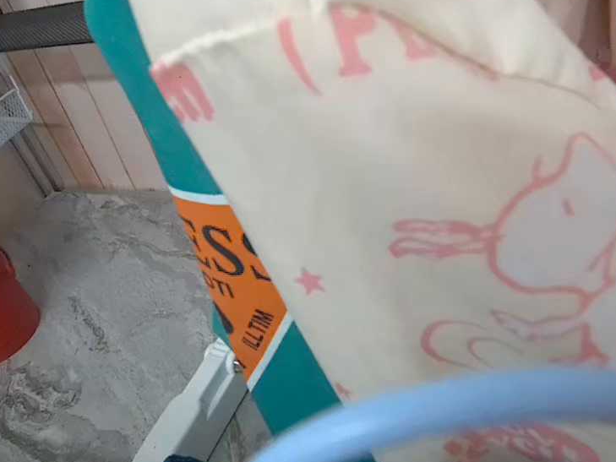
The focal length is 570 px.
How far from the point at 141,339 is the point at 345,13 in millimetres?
566

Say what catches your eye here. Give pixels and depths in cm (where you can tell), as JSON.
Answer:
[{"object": "cream pink-printed jacket", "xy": [531, 83], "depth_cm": 9.1}, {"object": "light blue hanger", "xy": [486, 393]}, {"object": "teal jacket", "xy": [125, 21]}]

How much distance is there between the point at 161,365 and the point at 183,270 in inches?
5.08

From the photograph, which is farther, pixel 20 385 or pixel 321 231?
pixel 20 385

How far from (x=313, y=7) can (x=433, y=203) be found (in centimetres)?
3.4

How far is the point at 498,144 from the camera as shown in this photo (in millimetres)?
89

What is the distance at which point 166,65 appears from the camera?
90 mm

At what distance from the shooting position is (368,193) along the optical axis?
9.3 cm

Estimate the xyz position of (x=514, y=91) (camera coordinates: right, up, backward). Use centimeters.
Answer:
(3.2, 2.0, -9.0)

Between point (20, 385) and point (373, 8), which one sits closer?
point (373, 8)

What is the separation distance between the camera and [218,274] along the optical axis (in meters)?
0.162

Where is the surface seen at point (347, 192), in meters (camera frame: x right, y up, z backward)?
(0.006, 0.006, -0.093)

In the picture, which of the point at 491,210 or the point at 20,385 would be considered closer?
the point at 491,210

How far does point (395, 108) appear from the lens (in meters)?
0.086

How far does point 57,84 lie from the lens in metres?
0.777

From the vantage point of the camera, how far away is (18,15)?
0.665 metres

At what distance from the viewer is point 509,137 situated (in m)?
0.089
